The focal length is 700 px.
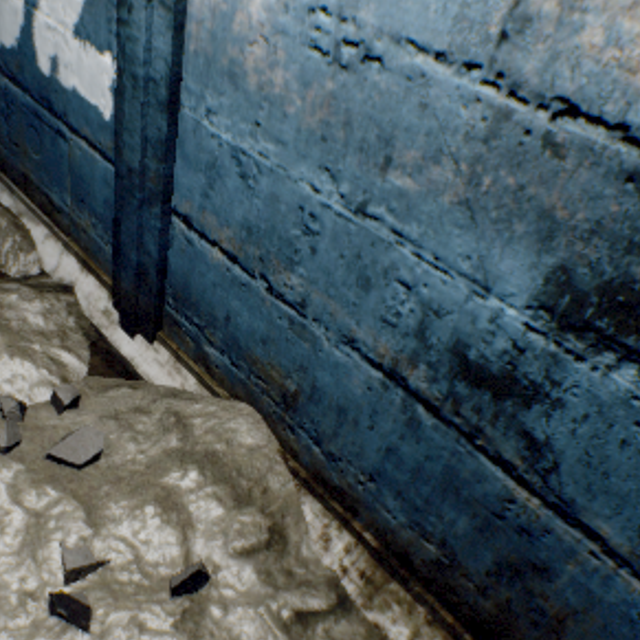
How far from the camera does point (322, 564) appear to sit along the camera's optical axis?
72.7 inches

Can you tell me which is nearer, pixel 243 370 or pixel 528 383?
pixel 528 383

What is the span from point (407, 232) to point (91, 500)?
1071 millimetres

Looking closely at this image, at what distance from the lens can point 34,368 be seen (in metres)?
2.09

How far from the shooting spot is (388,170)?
143 centimetres

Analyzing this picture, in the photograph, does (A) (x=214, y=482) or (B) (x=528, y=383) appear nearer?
(B) (x=528, y=383)

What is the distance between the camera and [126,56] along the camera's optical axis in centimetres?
184

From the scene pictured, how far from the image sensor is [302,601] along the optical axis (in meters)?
1.73

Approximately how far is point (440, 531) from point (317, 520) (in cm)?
38

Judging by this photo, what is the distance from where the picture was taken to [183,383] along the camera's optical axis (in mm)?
2189

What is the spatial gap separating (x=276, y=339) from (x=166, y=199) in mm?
526

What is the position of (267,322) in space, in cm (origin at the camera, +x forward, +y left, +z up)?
(185, 15, -1)

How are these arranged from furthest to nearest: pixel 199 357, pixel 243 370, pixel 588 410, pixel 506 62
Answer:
pixel 199 357
pixel 243 370
pixel 588 410
pixel 506 62

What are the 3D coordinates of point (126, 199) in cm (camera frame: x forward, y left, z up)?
(207, 59, 36)

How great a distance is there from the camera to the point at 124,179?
2041mm

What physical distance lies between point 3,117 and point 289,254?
169cm

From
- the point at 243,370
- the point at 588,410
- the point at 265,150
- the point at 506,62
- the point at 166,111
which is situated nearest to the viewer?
the point at 506,62

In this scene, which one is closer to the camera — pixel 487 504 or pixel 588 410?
pixel 588 410

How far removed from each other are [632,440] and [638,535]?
174mm

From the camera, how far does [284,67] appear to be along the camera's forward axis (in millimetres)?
1541

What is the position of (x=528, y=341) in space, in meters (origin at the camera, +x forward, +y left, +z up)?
(1.33, -0.35, -0.04)

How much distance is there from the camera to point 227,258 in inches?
74.5

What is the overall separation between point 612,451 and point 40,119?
2123 millimetres
